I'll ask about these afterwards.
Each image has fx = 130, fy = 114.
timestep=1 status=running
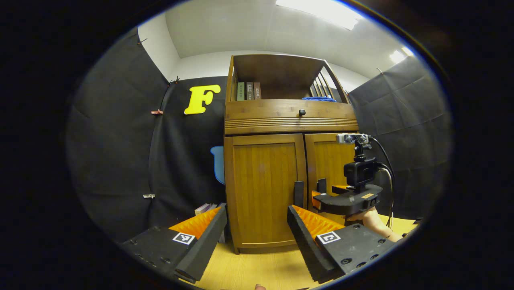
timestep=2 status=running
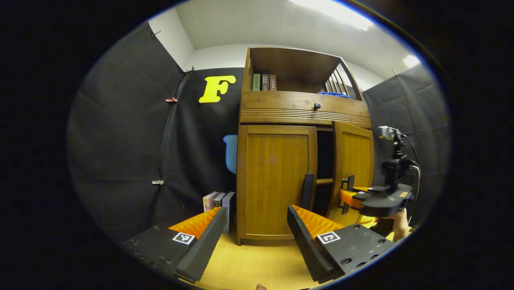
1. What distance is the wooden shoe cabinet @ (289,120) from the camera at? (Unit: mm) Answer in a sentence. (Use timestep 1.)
That's 459 mm.
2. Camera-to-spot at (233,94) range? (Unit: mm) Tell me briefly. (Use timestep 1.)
610 mm.
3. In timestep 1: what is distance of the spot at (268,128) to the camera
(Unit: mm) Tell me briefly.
Roughly 455 mm.
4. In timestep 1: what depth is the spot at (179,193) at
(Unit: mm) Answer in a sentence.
The camera is 785 mm from the spot at (179,193).
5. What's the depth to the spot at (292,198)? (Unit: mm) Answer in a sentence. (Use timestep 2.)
I'd estimate 424 mm.
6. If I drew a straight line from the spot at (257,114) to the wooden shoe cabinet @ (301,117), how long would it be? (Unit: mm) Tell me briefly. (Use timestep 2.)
Estimated: 165 mm.
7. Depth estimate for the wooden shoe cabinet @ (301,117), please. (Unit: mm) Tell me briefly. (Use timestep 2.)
Estimated at 442 mm.
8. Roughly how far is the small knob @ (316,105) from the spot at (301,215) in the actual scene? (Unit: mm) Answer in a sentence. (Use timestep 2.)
The distance is about 437 mm.
